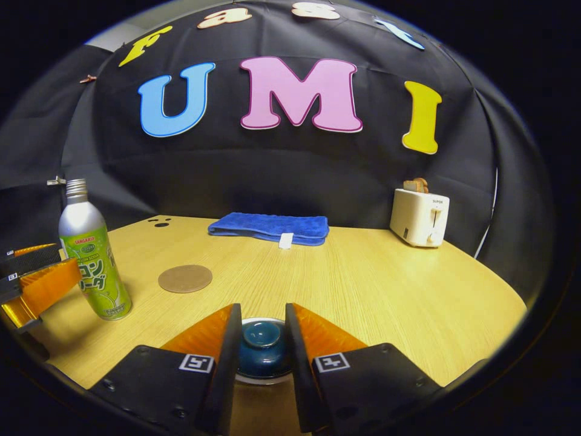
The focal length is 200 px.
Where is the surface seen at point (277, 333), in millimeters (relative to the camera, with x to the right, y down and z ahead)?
(-5, 84, 104)

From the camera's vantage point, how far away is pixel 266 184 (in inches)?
25.79

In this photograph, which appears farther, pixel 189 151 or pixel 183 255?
pixel 189 151

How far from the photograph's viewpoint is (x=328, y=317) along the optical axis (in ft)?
0.74

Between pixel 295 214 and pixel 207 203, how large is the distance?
1.112ft

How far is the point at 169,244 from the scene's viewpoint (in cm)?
43.7

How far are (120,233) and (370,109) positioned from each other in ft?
3.21

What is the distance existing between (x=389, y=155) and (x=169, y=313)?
2.443 ft

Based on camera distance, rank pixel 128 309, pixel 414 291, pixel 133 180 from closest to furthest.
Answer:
1. pixel 128 309
2. pixel 414 291
3. pixel 133 180

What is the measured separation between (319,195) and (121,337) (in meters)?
0.67

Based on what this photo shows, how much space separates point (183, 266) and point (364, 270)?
37.0 cm

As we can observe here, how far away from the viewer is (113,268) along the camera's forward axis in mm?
136

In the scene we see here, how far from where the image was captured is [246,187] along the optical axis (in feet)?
2.17

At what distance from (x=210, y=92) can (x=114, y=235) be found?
65.3 cm

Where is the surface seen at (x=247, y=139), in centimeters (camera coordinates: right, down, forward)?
(-13.4, -29.4, 57.8)

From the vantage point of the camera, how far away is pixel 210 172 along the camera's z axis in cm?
63.2

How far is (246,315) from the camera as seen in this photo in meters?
0.22

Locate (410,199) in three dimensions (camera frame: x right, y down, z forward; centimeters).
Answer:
(38.3, -6.8, 53.0)

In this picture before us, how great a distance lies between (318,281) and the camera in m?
0.33

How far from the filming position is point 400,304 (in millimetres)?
242

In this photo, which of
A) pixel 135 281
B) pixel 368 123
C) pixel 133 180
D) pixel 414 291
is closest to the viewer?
pixel 135 281

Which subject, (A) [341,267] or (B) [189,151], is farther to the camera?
(B) [189,151]

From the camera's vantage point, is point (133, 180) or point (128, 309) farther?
point (133, 180)
